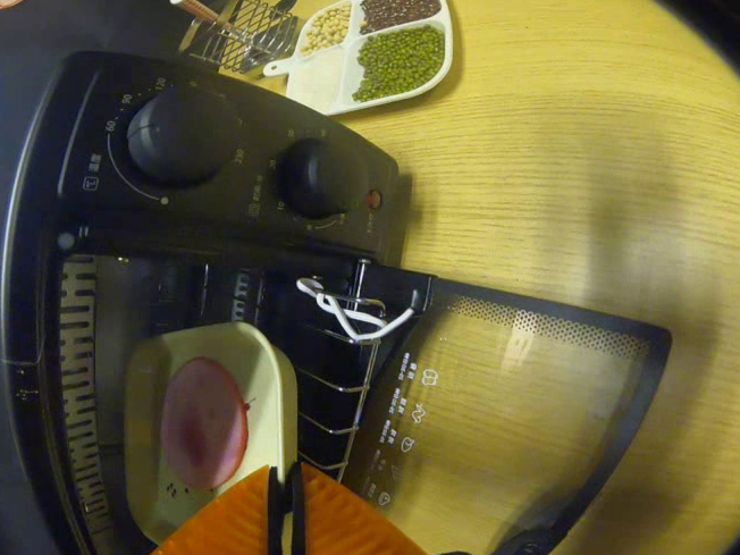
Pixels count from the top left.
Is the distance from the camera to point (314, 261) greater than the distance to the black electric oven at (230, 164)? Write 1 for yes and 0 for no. 1
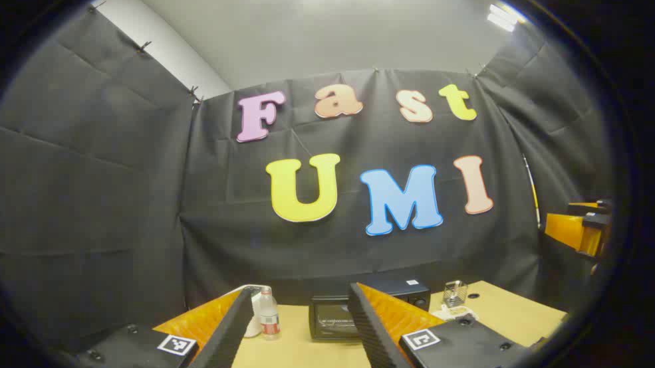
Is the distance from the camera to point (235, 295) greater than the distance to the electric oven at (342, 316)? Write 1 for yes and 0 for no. 0
